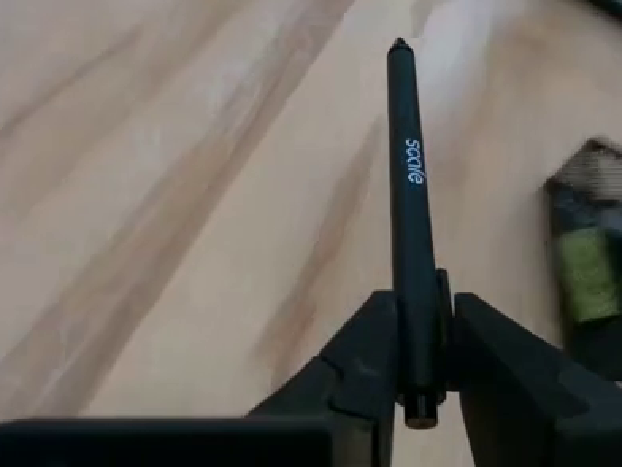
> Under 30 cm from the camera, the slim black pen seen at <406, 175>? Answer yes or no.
Yes.
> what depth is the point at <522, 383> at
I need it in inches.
2.5 in or so.
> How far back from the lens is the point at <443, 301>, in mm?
That's 102 mm.
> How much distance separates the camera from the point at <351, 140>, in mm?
It's roughly 239 mm from the lens.
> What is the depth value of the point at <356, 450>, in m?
Roughly 0.047 m from the viewpoint.
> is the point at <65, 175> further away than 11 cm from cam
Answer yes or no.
Yes.
